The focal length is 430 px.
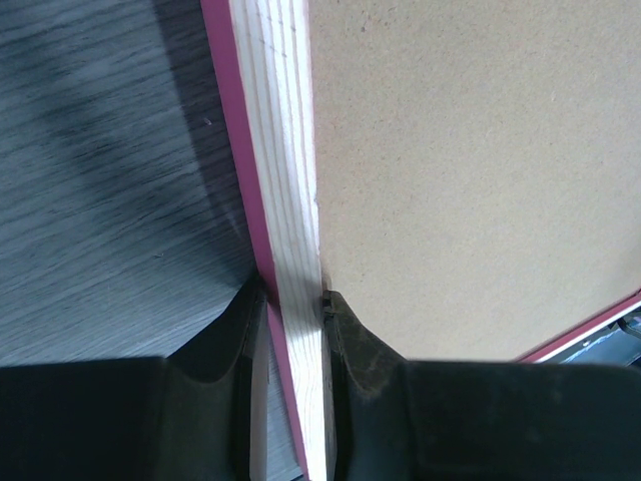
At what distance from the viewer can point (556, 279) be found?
27.3 centimetres

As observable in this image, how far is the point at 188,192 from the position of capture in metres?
0.112

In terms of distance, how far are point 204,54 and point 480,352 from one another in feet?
0.883

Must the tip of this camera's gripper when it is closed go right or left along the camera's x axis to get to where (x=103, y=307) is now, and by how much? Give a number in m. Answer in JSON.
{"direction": "left", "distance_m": 0.055}

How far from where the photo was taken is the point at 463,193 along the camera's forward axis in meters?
0.169

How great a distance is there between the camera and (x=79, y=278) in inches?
4.44

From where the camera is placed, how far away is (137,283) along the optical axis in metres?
0.123

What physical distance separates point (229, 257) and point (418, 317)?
0.391 feet

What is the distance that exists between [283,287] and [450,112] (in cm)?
7.7

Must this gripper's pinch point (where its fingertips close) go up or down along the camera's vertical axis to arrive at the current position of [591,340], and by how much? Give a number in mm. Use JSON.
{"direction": "down", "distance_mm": 89}

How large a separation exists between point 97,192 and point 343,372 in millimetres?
70

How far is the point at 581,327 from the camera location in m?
0.365

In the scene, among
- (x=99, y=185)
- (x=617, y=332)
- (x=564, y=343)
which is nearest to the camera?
(x=99, y=185)

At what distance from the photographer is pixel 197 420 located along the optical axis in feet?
0.150

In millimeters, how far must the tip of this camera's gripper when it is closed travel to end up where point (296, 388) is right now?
66

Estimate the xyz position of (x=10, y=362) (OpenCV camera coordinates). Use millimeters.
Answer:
(-89, 35, 120)

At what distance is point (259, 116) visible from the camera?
0.104 metres

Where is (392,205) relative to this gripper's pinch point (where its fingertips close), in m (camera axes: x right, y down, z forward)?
(0.033, -0.031, 0.004)

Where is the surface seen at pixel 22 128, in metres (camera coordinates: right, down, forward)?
(-0.059, -0.022, 0.083)

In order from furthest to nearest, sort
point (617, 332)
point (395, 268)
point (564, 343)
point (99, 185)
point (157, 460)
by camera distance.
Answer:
point (617, 332) → point (564, 343) → point (395, 268) → point (99, 185) → point (157, 460)

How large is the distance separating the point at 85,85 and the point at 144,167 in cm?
2.3

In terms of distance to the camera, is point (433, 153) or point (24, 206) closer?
point (24, 206)

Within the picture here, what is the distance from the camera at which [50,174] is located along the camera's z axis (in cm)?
9.2

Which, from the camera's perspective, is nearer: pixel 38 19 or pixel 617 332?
pixel 38 19

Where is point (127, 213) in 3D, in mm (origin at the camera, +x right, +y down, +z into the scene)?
(-49, -7, 107)

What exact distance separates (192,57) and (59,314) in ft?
0.261
